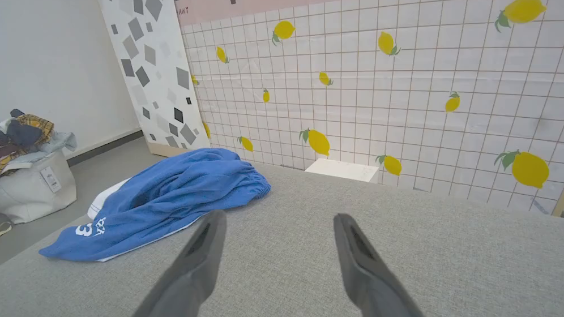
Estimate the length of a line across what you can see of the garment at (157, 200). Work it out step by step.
True size ≈ 27.7 cm
Edges: (55, 242), (249, 164)
Size in pixels = sqrt((249 - 55)^2 + (242 - 164)^2) = 209 px
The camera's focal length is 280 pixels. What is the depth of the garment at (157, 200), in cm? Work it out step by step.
Depth = focal length * true size / size in pixels = 280 * 27.7 / 209 = 37.1 cm
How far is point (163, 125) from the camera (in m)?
1.467
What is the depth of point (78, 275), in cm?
32.2
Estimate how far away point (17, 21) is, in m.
1.365
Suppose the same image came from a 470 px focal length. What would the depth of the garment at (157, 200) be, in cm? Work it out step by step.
Depth = focal length * true size / size in pixels = 470 * 27.7 / 209 = 62.3 cm
